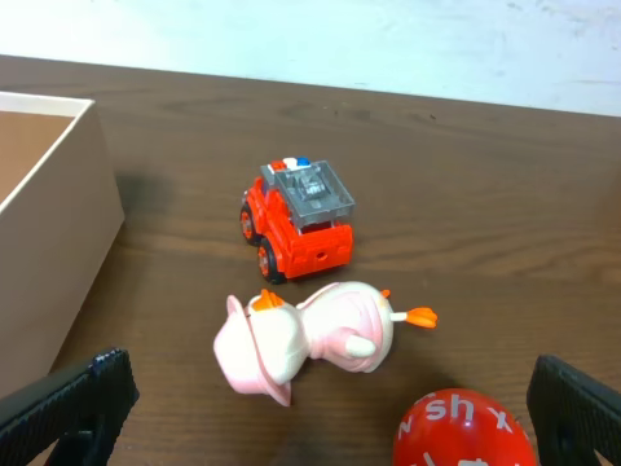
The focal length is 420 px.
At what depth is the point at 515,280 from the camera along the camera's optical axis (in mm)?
337

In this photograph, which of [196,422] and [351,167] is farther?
[351,167]

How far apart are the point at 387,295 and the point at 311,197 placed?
0.097 meters

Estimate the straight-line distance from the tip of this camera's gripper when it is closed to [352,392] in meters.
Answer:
0.171

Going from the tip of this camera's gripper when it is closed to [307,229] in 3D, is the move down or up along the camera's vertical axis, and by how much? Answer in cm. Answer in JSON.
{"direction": "up", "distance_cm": 3.7}

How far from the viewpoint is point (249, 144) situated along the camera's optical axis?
453mm

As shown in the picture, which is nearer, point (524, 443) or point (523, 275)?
point (524, 443)

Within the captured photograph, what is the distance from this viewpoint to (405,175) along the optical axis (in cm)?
43.9

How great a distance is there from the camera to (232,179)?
404 mm

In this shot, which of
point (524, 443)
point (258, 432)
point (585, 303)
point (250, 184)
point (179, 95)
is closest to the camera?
point (524, 443)

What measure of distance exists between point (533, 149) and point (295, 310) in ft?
1.378

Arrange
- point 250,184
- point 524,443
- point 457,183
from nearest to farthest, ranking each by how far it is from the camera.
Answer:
1. point 524,443
2. point 250,184
3. point 457,183

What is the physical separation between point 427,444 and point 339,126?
392mm

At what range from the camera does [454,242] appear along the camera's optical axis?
36.5 cm

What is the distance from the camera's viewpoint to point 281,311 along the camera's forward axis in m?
0.231

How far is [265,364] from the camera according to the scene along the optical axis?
0.715ft

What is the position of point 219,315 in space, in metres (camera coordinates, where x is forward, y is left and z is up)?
(0.287, 0.061, -0.056)

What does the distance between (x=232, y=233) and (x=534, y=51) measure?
19.12 inches

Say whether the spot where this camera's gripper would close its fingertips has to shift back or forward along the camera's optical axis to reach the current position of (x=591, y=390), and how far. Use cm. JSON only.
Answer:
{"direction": "back", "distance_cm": 2.2}

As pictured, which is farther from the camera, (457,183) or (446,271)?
(457,183)

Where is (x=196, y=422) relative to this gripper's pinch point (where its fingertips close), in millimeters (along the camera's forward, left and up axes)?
(137, 66, -70)

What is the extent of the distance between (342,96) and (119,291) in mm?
397

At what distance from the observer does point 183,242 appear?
0.335 metres

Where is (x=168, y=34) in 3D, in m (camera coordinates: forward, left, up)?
(0.538, 0.180, 0.254)

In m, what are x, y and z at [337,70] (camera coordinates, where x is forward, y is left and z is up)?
(0.569, -0.037, 0.221)

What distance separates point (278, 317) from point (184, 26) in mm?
452

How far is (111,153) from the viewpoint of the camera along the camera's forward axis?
41.9cm
